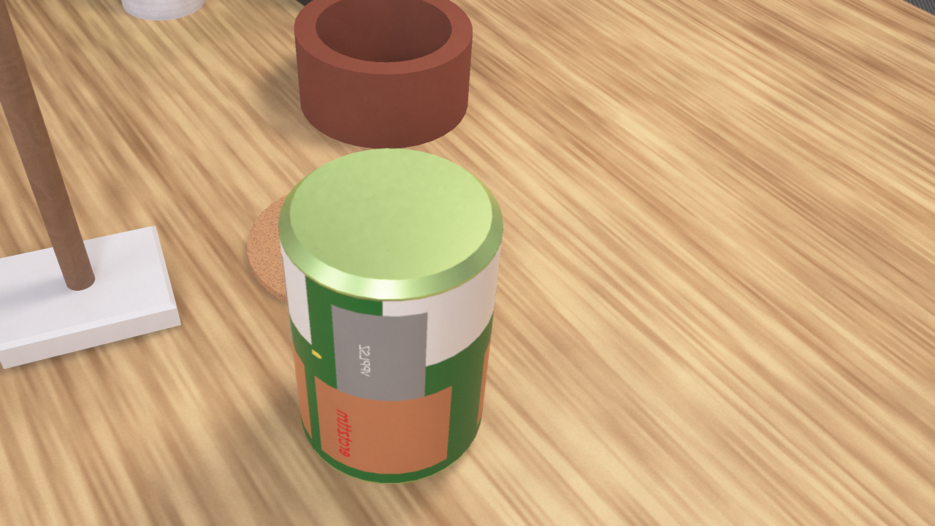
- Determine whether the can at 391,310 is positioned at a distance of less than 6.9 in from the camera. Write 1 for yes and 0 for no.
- 0
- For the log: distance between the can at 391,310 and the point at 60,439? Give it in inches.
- About 6.5 in.
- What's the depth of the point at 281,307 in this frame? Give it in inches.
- About 16.0 in.
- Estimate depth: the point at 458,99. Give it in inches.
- About 19.9 in.
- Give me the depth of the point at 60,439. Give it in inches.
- About 13.8 in.
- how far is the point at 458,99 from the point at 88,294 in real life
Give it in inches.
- About 8.9 in.
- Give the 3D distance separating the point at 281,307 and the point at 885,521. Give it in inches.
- About 10.5 in.
